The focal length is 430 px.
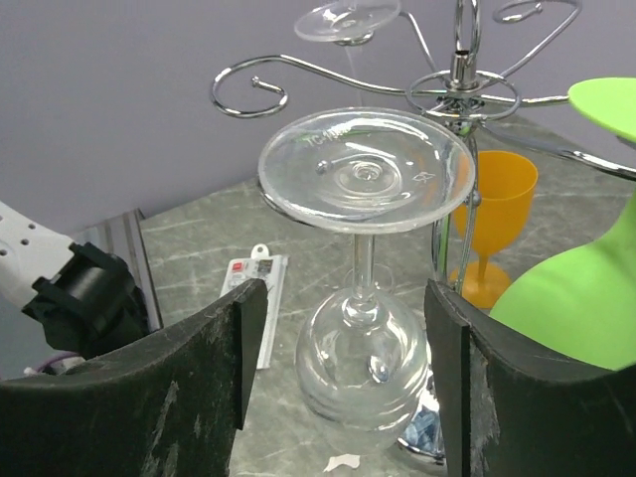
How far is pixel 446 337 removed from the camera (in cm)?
10.7

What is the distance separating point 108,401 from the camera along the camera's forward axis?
0.06 meters

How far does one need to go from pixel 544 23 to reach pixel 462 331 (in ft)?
2.56

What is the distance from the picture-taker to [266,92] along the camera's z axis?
0.72 m

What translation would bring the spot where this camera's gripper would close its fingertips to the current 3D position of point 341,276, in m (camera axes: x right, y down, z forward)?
(0.022, 0.032, 0.419)

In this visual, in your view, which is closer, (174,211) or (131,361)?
(131,361)

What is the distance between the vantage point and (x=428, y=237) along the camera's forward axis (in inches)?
23.32

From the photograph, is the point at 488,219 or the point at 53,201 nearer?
the point at 488,219

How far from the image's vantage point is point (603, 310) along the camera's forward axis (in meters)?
0.16

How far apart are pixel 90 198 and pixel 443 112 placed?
65.6cm

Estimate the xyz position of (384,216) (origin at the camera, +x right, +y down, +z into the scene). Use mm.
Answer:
(19, -7, 125)

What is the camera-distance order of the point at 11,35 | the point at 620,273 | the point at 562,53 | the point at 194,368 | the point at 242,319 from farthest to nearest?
the point at 562,53
the point at 11,35
the point at 620,273
the point at 242,319
the point at 194,368

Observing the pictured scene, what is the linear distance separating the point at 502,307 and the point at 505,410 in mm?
147

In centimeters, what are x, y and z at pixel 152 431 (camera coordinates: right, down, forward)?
(-2.6, 3.1, 7.2)

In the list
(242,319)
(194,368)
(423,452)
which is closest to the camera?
(194,368)

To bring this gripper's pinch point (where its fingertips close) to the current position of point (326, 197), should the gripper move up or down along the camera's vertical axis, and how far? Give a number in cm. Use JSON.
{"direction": "up", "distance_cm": 3.1}

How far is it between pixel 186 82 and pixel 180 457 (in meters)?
0.67

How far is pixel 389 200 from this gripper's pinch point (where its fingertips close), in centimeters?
3.7

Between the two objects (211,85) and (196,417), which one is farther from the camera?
(211,85)

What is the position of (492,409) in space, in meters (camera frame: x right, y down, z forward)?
(0.030, 0.029, 0.070)

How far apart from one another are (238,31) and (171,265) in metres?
0.36

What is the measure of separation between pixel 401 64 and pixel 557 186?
0.37m

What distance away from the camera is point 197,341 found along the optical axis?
92 millimetres

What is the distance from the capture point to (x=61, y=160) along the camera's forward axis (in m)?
0.67

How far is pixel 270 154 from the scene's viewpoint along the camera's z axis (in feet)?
0.48

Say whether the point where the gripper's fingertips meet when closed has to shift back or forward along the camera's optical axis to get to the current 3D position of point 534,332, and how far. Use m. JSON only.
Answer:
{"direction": "forward", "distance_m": 0.028}

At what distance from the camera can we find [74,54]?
59.4 cm
